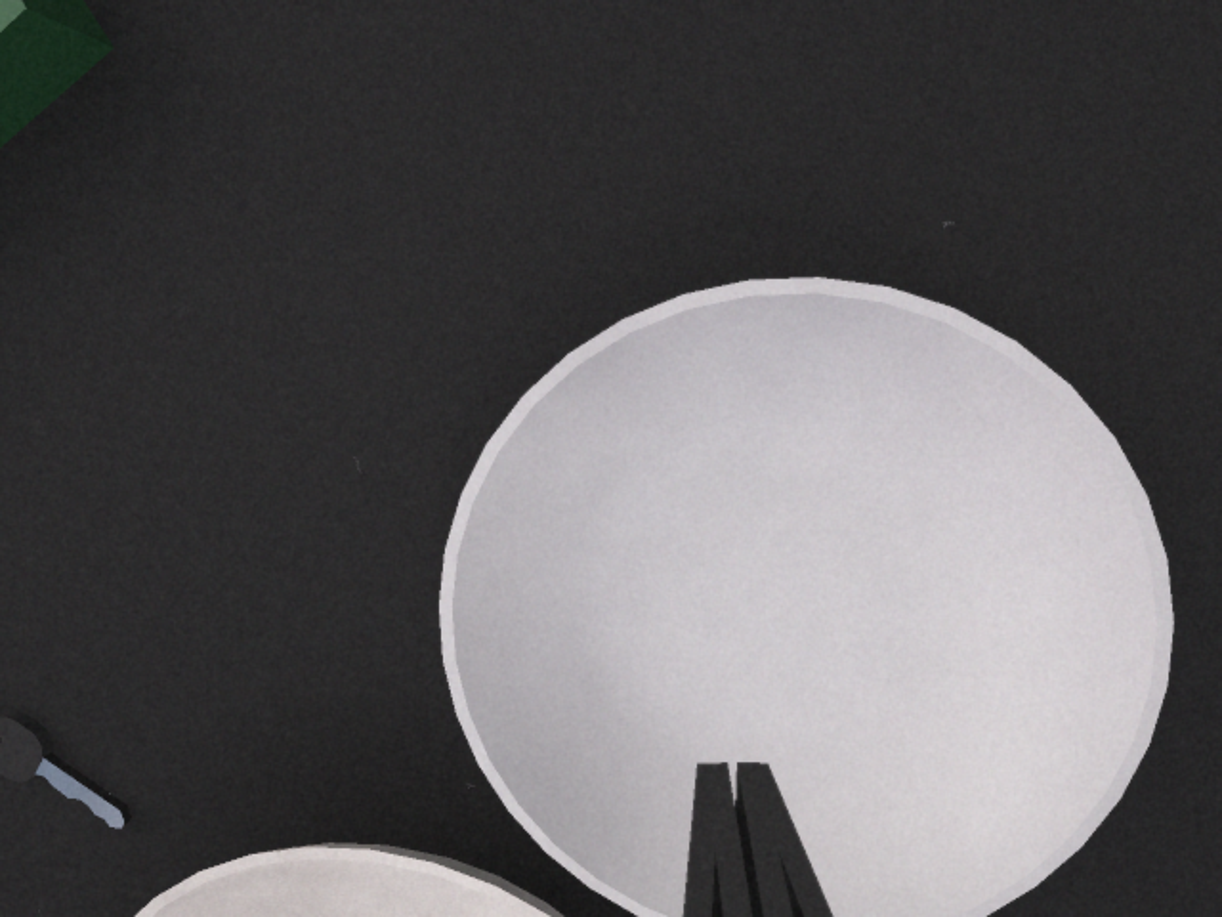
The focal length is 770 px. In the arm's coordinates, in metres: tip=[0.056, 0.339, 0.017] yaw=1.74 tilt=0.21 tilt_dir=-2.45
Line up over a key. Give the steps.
Key: at (39, 759)
Going straight down, the gripper lands at: (726, 553)
Error right in the image ≈ -0.200 m
Error up in the image ≈ -0.067 m
Image right, in the arm's axes = (cos(yaw), sin(yaw)) = (cos(1.74), sin(1.74)) = (-0.168, 0.986)
Image up, in the arm's axes = (-sin(yaw), cos(yaw)) = (-0.986, -0.168)
Move = error right × image right + error up × image up = -0.200 × (-0.168, 0.986) + (-0.067) × (-0.986, -0.168) = (0.100, -0.186) m
Target = tip + move = (0.056, 0.339) + (0.100, -0.186) = (0.156, 0.153) m
Distance to move = √(0.100² + (-0.186)²) = 0.211 m
Lined up already (within 0.02 m)? 0.211 ≥ 0.02, so no
